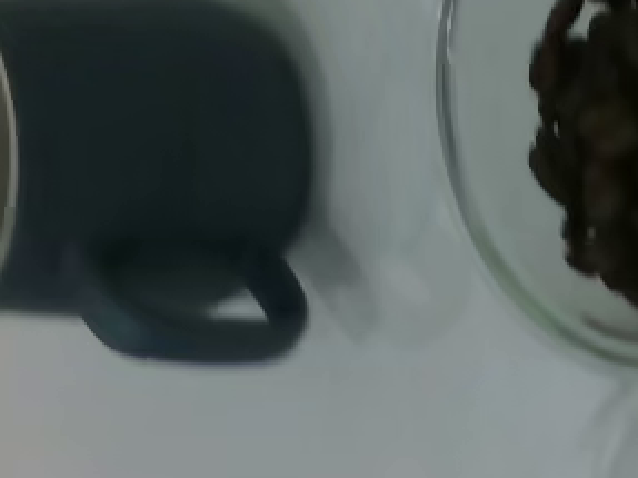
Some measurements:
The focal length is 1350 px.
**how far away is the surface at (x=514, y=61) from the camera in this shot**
Maybe 23.1 centimetres.

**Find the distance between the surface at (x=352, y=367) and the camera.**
37.5 centimetres from the camera.

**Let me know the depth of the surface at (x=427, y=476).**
It's 35.3 centimetres away.

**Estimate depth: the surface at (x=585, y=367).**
30.8 centimetres.

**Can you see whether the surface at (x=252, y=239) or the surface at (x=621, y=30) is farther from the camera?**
Looks like the surface at (x=252, y=239).

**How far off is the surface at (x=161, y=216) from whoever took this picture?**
Maybe 34.5 centimetres.

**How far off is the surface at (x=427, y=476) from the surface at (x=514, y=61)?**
Roughly 15.3 centimetres.

